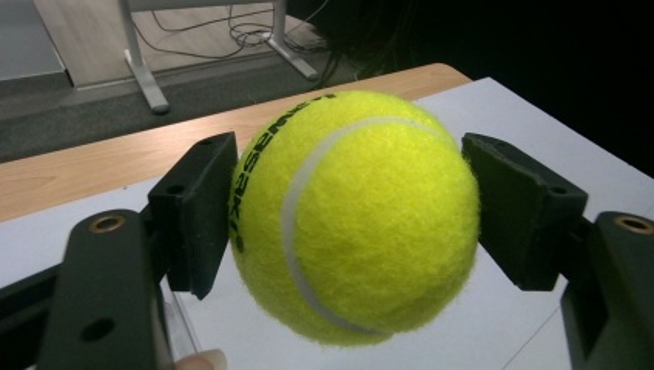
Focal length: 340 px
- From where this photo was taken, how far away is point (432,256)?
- 64 mm from the camera.
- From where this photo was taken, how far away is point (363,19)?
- 1788 mm from the camera.
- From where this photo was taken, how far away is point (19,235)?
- 259 mm from the camera.
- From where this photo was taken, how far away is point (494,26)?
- 1214 mm from the camera.
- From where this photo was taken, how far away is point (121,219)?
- 74 mm from the camera.
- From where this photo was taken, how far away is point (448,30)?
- 1386 mm from the camera.
